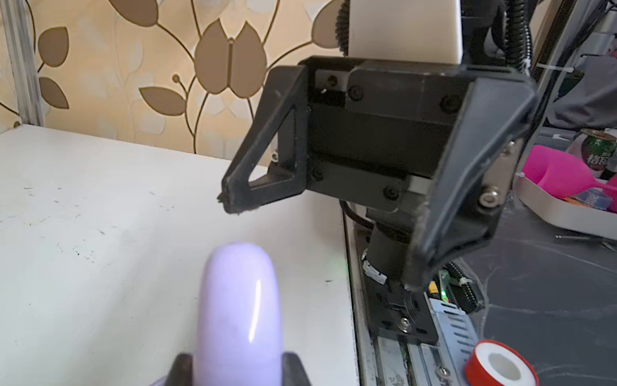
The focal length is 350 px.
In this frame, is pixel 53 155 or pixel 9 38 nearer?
pixel 53 155

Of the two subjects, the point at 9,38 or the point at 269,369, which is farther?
the point at 9,38

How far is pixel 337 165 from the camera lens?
206mm

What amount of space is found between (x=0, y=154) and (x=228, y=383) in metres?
0.722

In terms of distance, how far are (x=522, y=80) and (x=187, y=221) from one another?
43.0 cm

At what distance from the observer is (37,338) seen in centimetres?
29.2

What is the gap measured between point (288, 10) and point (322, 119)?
1.655 ft

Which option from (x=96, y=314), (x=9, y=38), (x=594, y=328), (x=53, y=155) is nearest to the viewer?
(x=96, y=314)

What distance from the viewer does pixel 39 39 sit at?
647mm

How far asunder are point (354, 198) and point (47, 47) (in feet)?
2.624

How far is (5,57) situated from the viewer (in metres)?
0.614

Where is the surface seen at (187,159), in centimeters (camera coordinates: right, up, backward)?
(-23.9, 6.2, -65.4)

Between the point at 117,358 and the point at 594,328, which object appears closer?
the point at 117,358

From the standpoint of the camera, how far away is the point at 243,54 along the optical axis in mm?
662

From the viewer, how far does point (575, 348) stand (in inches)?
17.32

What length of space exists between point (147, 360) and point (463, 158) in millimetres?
304

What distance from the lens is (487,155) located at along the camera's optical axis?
0.468ft

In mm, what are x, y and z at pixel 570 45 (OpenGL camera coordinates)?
(395, 217, -629)

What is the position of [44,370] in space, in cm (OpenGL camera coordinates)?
(-22.9, -14.5, -27.2)

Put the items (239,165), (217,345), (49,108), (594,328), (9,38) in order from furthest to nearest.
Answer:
(49,108) → (9,38) → (594,328) → (239,165) → (217,345)

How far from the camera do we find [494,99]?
15.2 cm

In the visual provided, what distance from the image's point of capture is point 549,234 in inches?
25.49

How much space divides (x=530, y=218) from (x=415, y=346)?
398mm
